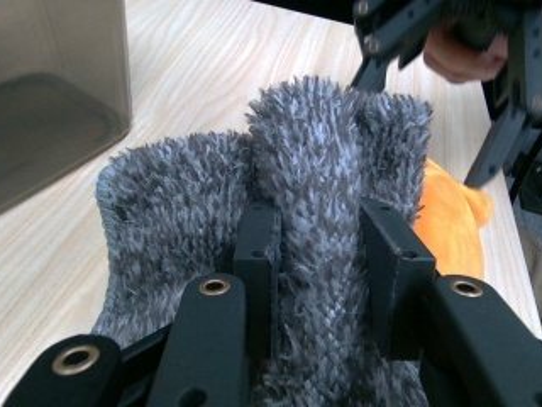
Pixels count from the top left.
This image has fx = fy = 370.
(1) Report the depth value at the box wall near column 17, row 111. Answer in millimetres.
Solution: 197 millimetres.
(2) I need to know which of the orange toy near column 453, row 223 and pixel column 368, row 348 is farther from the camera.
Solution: The orange toy near column 453, row 223.
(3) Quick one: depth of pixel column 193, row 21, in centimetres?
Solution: 41.9 centimetres.
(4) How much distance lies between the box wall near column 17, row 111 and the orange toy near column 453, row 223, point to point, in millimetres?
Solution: 218 millimetres.
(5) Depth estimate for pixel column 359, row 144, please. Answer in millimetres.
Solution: 109 millimetres.
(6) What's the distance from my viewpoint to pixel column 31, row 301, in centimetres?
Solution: 19.4 centimetres.
